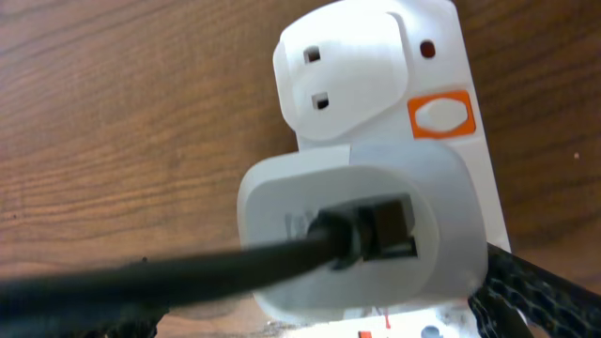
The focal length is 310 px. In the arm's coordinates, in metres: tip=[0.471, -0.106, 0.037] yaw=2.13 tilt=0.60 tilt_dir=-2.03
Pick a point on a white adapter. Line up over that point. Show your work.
White adapter: pixel (301, 182)
Going straight down, the gripper lands at: (297, 279)
Error right in the image ~ 0.007 m
Error up in the image ~ 0.030 m
Image right, in the arm's axes = (cos(yaw), sin(yaw)) = (cos(2.13), sin(2.13)) = (-0.531, 0.848)
Image up, in the arm's axes = (-sin(yaw), cos(yaw)) = (-0.848, -0.531)
Move = error right * image right + error up * image up = 0.007 * (-0.531, 0.848) + 0.030 * (-0.848, -0.531) = (-0.029, -0.010) m
Goal = tip + move = (0.471, -0.106) + (-0.029, -0.010) = (0.442, -0.116) m
Distance to move = sqrt((-0.029)**2 + (-0.010)**2) = 0.031 m
Lined up to begin with (within 0.02 m)? 0.031 >= 0.02, so no
